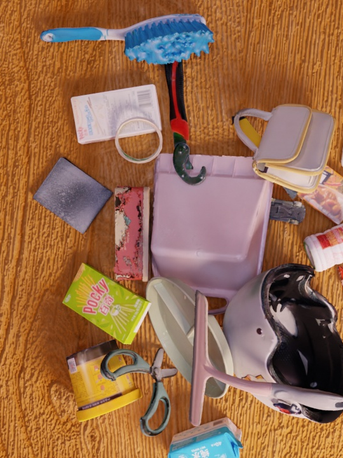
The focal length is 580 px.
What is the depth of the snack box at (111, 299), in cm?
105.1
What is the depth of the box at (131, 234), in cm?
104.4
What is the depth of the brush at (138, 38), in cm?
105.7
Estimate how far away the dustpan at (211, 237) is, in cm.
106.6
